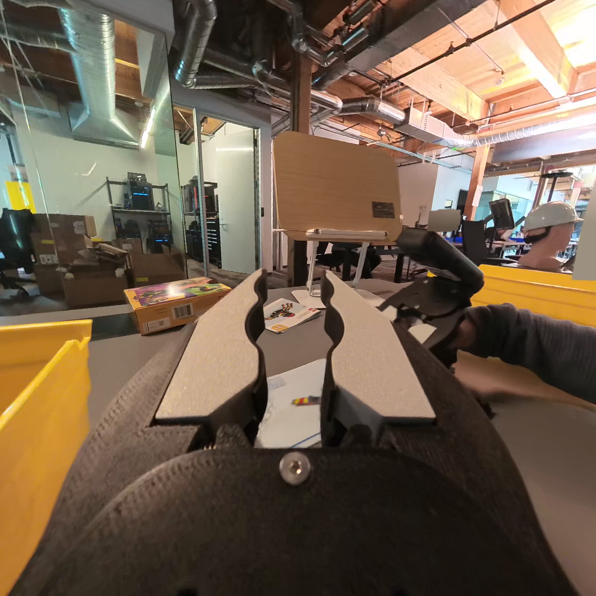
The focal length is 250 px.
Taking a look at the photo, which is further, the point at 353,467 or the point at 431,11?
the point at 431,11

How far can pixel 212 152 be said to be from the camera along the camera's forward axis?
15.014 feet

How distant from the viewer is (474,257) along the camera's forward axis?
7.070 feet

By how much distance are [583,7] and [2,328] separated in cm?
548.9

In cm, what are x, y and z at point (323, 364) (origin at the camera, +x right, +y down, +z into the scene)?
(3.2, 8.4, 31.6)

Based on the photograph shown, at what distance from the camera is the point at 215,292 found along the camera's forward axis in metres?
0.448

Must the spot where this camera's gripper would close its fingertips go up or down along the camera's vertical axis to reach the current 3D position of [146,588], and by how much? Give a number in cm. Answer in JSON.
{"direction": "down", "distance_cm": 5.8}

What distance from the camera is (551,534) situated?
15.3cm

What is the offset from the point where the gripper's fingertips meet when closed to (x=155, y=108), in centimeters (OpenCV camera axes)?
(-182.5, -240.8, 304.0)

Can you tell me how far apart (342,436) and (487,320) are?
0.728 feet

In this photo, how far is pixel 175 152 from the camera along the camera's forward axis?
318.4cm

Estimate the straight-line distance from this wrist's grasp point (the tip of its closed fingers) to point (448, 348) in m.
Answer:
0.248

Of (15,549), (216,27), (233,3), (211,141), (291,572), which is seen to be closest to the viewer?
(291,572)

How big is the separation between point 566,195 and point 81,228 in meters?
8.135

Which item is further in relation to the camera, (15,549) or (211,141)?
(211,141)

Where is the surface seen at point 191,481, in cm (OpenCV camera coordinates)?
(-2.0, 3.5, 4.8)

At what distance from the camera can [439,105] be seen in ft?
16.052

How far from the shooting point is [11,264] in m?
2.824

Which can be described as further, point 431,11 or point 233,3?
point 233,3

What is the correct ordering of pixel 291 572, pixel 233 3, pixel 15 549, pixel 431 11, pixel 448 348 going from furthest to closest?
pixel 233 3, pixel 431 11, pixel 448 348, pixel 15 549, pixel 291 572

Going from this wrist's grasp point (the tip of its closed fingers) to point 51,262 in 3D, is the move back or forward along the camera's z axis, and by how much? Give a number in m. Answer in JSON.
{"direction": "forward", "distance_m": 2.800}

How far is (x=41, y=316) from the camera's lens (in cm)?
44.4

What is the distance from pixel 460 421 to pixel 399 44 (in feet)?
11.614

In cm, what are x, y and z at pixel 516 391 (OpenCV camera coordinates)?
(25.6, 10.9, 29.3)

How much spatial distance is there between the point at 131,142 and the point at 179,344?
6100mm

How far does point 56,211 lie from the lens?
13.725 ft

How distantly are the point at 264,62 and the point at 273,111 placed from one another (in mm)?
1381
